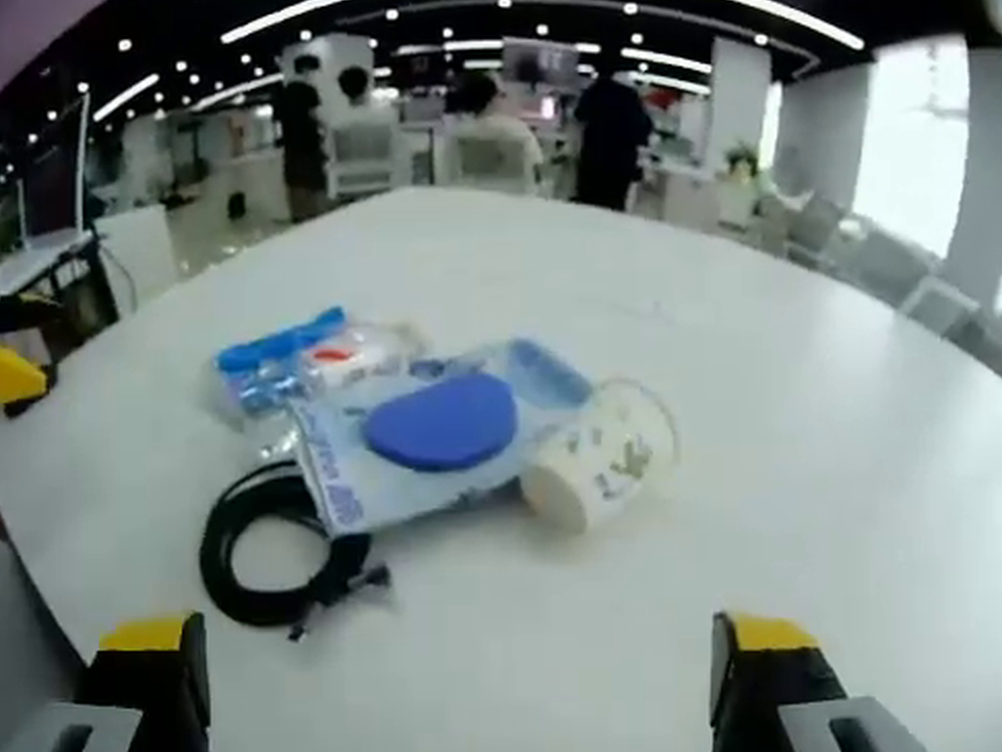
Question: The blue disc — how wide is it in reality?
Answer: roughly 9.9 cm

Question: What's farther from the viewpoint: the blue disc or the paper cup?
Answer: the blue disc

